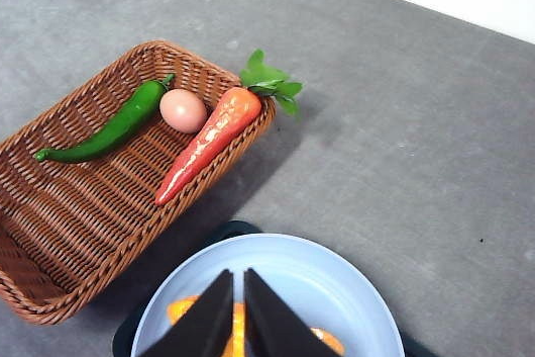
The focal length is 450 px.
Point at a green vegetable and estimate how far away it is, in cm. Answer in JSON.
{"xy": [264, 80], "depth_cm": 44.1}
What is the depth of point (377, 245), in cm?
41.1
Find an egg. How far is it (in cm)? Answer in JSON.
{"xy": [182, 108], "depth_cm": 47.0}
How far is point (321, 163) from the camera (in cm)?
47.3
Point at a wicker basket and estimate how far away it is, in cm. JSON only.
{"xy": [49, 230], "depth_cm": 43.6}
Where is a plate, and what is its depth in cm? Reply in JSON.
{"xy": [321, 285], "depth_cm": 38.0}
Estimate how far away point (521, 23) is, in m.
0.545
